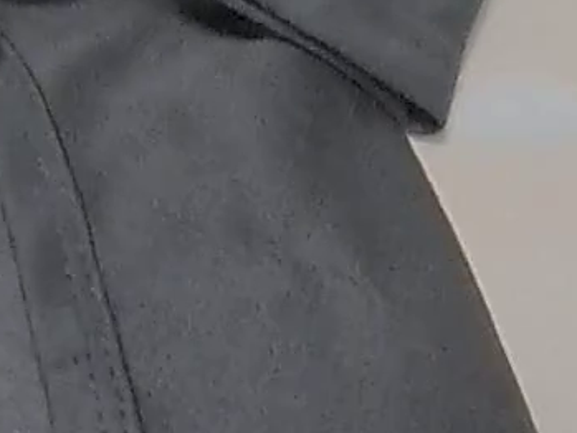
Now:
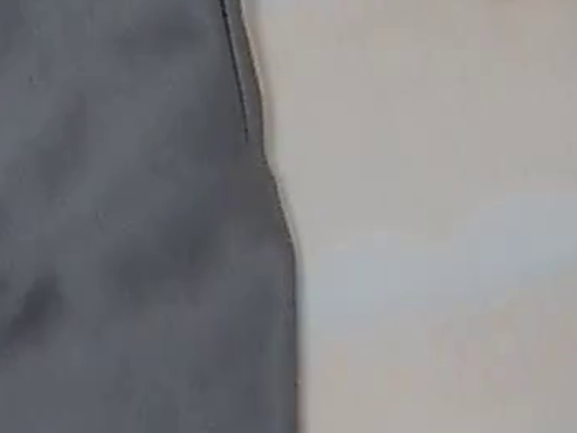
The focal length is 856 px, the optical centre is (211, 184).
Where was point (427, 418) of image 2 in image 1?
out of view
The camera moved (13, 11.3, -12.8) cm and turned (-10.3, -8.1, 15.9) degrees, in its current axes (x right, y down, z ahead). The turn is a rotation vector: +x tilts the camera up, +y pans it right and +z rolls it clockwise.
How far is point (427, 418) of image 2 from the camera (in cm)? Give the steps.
Match in image 1: out of view, so can't triangulate
Depth by eye ≈ 13.9 cm
